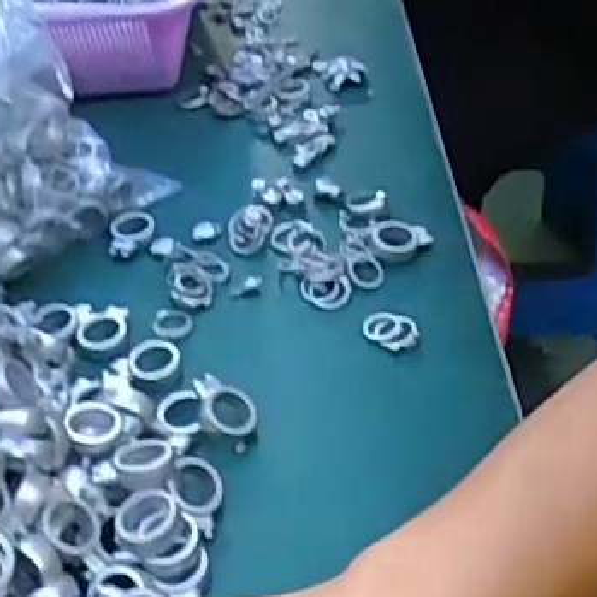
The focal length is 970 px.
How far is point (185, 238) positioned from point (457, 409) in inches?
7.43

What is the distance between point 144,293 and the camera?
0.528 meters

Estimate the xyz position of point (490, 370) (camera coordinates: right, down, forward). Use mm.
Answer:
(95, 35, 483)

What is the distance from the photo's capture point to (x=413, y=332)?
48.7 centimetres

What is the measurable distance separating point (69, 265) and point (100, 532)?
204 millimetres

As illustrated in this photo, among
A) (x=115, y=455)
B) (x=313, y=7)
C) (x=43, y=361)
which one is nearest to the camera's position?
(x=115, y=455)

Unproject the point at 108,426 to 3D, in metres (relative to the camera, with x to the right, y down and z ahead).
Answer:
(-0.084, 0.056, 0.431)

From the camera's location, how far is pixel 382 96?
655 millimetres

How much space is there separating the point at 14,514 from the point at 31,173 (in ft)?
0.775

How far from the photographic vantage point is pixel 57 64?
1.838ft

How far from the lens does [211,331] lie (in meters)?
0.510

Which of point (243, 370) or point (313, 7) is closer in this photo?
point (243, 370)

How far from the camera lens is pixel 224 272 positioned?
53.6cm

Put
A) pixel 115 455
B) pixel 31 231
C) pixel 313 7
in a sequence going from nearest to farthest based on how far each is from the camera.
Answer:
pixel 115 455, pixel 31 231, pixel 313 7

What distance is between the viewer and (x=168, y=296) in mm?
526

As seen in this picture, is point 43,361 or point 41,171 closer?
point 43,361

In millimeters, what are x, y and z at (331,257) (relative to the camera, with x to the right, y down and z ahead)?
(18, -23, 531)

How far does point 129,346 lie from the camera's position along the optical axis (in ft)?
1.644

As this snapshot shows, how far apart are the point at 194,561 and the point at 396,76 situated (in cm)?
39.2

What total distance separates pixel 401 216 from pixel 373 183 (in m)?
0.034

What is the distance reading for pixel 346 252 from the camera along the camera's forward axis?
21.08 inches

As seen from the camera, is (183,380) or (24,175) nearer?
(183,380)

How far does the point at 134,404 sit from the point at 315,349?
0.100m
